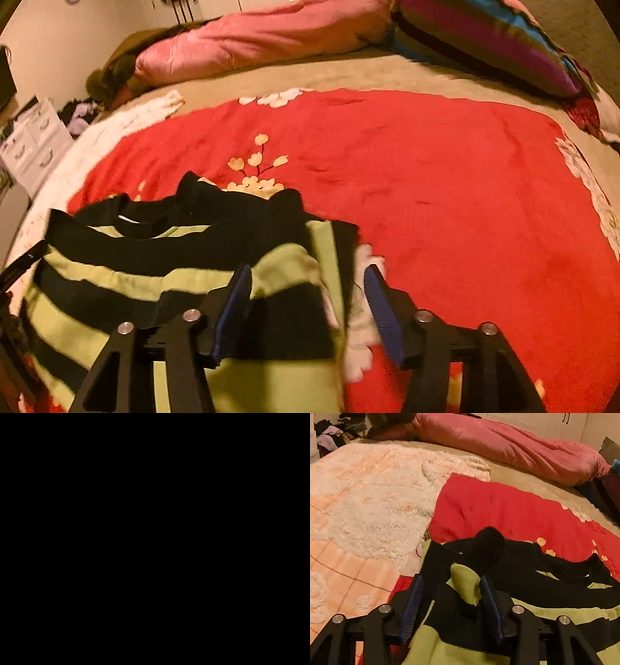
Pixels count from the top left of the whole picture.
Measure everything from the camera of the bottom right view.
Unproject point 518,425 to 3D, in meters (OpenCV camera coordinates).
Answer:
(0.829, -1.647, 1.858)

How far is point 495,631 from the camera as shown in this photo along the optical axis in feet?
0.227

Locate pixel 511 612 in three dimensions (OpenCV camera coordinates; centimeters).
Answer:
(2.4, 3.7, 7.4)

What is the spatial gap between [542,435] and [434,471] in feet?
7.986

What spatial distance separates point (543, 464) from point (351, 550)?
66.5 centimetres

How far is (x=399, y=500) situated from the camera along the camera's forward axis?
10.51 inches

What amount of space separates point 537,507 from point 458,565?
27.2 cm

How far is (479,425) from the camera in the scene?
57.5cm

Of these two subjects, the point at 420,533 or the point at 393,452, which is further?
the point at 393,452

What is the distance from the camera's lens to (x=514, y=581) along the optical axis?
6.03 inches

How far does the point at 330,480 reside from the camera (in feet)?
0.927

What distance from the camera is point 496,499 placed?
0.974ft

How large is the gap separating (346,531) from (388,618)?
0.627 ft

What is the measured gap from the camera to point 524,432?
0.605 m

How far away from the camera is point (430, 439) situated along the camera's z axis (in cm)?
64.2

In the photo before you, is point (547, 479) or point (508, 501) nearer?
point (508, 501)

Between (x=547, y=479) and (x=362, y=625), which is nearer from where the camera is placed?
(x=362, y=625)
